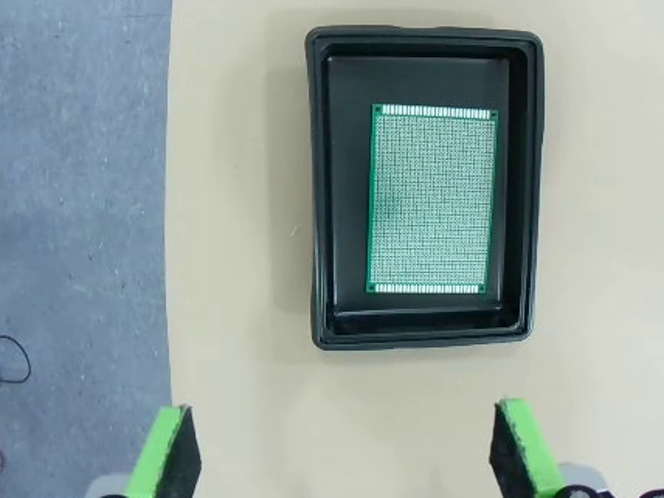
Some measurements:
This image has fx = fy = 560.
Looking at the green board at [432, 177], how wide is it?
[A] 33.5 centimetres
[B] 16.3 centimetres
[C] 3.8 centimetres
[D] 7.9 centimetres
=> D
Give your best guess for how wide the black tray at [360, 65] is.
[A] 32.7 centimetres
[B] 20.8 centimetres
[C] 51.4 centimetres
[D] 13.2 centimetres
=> D
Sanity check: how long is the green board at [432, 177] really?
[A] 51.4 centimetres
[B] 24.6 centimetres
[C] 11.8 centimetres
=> C
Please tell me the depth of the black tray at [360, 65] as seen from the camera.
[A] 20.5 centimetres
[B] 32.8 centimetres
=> B
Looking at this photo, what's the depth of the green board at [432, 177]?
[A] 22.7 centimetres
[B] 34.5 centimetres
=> B
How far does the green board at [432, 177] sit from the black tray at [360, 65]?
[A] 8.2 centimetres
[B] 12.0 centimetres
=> A
